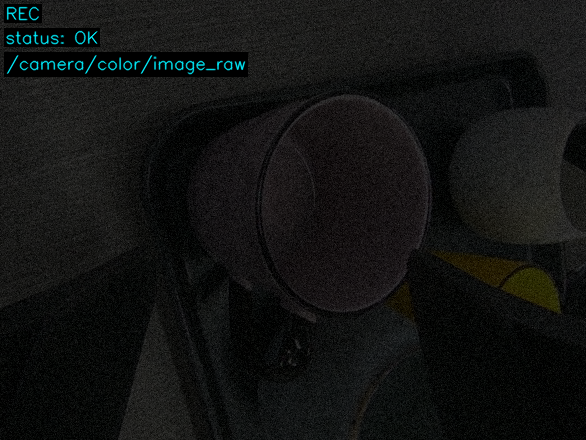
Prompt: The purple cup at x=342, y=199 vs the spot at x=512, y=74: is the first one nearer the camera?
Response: yep

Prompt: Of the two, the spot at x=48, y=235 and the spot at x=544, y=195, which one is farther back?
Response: the spot at x=544, y=195

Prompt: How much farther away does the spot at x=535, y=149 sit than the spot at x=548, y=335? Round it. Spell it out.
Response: nineteen centimetres

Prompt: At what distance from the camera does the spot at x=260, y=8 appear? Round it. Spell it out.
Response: twenty-three centimetres

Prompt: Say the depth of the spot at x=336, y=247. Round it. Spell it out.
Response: twenty-two centimetres

